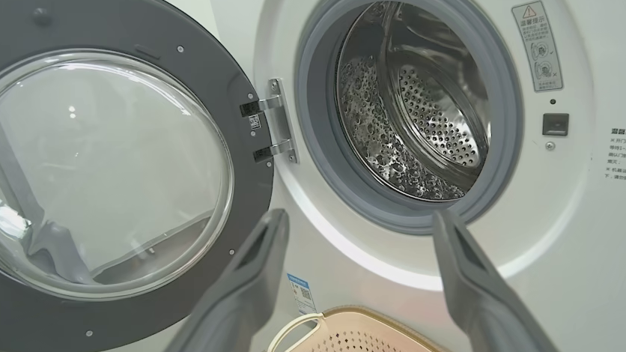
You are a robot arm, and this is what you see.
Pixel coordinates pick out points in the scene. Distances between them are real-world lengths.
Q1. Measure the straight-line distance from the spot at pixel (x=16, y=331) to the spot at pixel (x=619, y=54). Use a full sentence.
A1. As the crow flies, the spot at pixel (x=16, y=331) to the spot at pixel (x=619, y=54) is 25.3 in.

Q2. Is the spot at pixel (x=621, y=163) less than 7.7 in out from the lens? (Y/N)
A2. N

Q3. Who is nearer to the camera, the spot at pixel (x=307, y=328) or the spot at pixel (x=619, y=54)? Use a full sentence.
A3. Of the spot at pixel (x=619, y=54) and the spot at pixel (x=307, y=328), the one nearer the lens is the spot at pixel (x=619, y=54).

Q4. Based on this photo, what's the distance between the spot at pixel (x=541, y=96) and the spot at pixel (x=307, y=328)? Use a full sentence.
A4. A string stretched from the spot at pixel (x=541, y=96) to the spot at pixel (x=307, y=328) would measure 21.1 in.

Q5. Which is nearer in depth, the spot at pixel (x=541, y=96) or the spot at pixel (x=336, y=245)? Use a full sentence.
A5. From the camera's viewpoint, the closer of the spot at pixel (x=541, y=96) and the spot at pixel (x=336, y=245) is the spot at pixel (x=541, y=96).

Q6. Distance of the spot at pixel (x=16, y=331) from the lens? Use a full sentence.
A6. The spot at pixel (x=16, y=331) has a depth from the camera of 16.1 in.

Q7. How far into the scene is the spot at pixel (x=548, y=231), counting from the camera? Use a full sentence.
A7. The spot at pixel (x=548, y=231) appears at a camera distance of 14.1 in.

